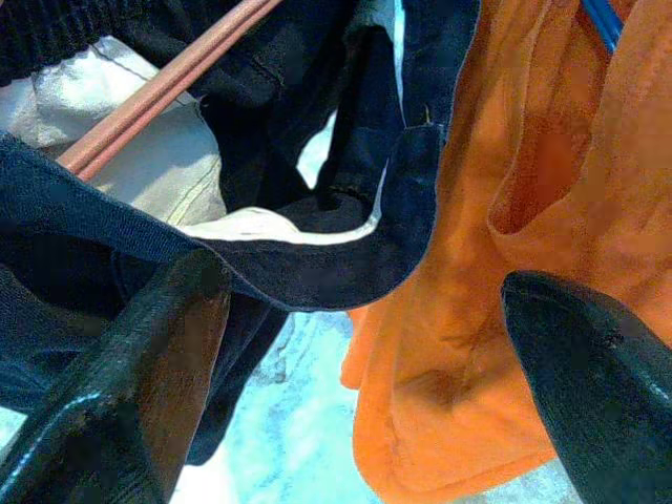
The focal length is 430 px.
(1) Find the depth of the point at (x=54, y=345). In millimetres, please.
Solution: ~95 millimetres
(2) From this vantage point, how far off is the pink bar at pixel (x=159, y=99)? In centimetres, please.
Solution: ~13.1 centimetres
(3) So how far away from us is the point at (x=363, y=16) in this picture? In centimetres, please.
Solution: ~23.1 centimetres
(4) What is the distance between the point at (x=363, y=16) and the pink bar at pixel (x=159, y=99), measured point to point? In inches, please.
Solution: ~5.8 inches
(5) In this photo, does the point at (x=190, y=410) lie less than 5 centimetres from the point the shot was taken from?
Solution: No
